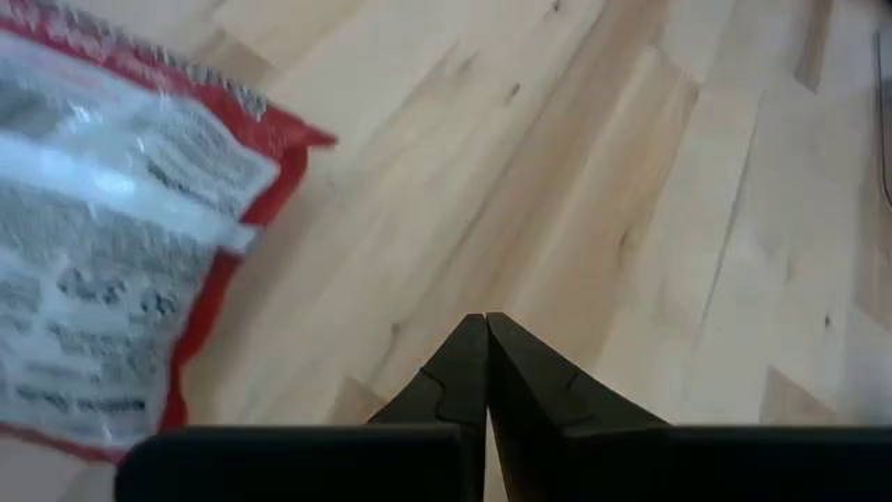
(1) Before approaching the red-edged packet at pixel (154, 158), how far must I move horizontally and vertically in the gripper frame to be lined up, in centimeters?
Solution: The gripper should go 8.9 centimeters left and 3.9 centimeters up.
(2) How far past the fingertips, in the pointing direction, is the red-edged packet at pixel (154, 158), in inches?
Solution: 0.9 inches more.
